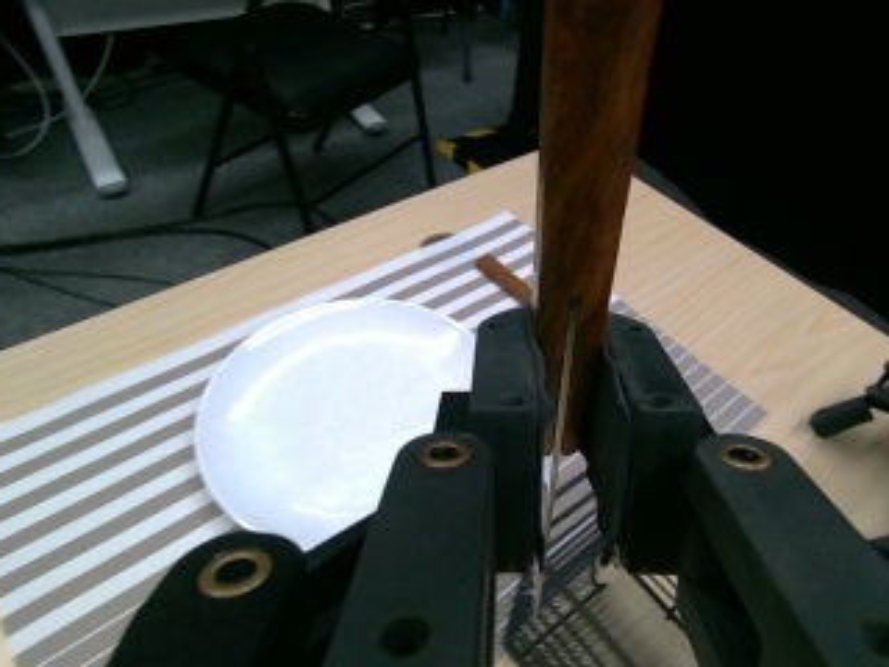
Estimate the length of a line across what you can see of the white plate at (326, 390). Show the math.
Physical span ≈ 18.7 cm
Edge pixels: (235, 517), (400, 304)
Span in pixels = √((400 − 235)² + (517 − 304)²) = 269 px
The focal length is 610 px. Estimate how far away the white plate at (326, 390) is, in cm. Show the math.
Distance = focal length × physical span / span in pixels = 610 × 18.7 / 269 = 42.4 cm
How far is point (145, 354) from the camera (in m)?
0.428
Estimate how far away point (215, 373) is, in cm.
39.9
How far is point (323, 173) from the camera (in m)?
1.688
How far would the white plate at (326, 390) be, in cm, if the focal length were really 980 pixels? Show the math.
Distance = focal length × physical span / span in pixels = 980 × 18.7 / 269 = 68.1 cm
